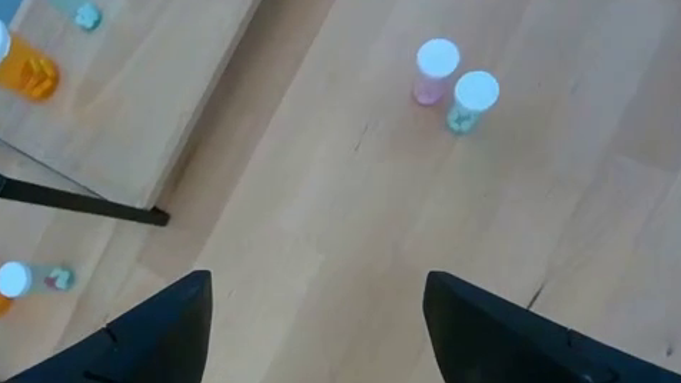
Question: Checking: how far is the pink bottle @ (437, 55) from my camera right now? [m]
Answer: Around 0.301 m

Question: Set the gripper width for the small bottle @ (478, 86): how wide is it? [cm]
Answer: Around 2.3 cm

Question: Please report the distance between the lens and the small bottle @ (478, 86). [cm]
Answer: Around 29.5 cm

